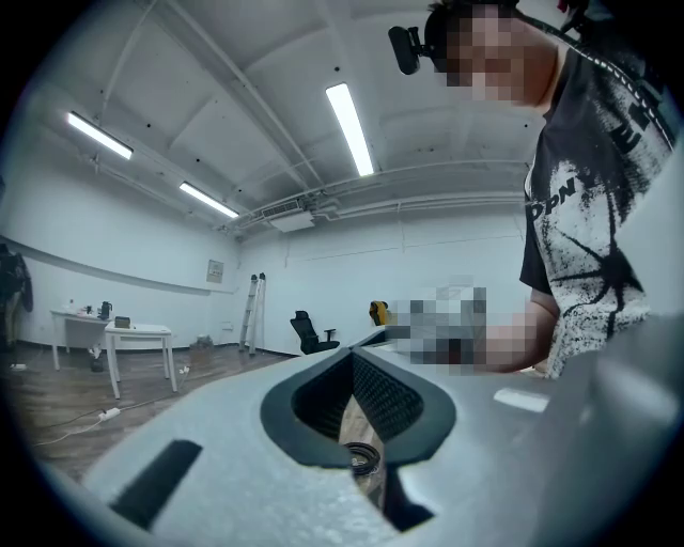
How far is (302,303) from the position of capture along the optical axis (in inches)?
128.80

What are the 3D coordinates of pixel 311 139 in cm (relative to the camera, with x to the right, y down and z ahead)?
(-56.8, -203.7, 207.1)

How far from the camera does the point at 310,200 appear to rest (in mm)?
3012

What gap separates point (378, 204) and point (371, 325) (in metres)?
2.111

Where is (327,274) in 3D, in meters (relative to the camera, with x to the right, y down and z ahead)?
(-0.417, 0.076, 3.253)

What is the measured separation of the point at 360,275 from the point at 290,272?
1.624 meters

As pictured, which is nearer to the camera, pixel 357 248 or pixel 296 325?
pixel 296 325

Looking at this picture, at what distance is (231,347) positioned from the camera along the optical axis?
3356 mm

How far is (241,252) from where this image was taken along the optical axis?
420.8 cm

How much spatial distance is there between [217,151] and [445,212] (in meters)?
4.241

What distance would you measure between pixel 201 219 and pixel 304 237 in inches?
107.35

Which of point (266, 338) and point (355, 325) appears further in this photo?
point (266, 338)

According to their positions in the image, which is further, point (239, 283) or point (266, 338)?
point (239, 283)

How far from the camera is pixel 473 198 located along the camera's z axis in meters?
2.238

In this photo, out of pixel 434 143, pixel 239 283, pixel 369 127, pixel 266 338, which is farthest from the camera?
pixel 239 283

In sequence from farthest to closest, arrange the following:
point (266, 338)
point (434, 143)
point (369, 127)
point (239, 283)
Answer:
point (239, 283) > point (266, 338) > point (434, 143) > point (369, 127)

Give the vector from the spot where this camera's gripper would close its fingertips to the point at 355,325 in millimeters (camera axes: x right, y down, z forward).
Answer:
(125, 960, 2763)

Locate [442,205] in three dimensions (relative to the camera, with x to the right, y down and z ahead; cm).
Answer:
(165.2, -113.0, 247.3)

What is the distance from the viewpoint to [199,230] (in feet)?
10.060

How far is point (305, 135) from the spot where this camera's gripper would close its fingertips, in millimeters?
2900

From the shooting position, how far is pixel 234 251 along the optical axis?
403.0 centimetres

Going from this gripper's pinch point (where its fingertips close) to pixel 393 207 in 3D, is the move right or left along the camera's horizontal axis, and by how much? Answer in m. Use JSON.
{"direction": "right", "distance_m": 0.789}

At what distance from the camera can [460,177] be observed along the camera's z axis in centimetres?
260.9

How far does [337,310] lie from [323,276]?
753 millimetres

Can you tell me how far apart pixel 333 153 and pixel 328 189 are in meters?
0.695

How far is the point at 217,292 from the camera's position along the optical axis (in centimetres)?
347.9

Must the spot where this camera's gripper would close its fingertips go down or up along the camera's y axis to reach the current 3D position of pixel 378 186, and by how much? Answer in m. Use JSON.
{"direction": "up", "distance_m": 1.592}
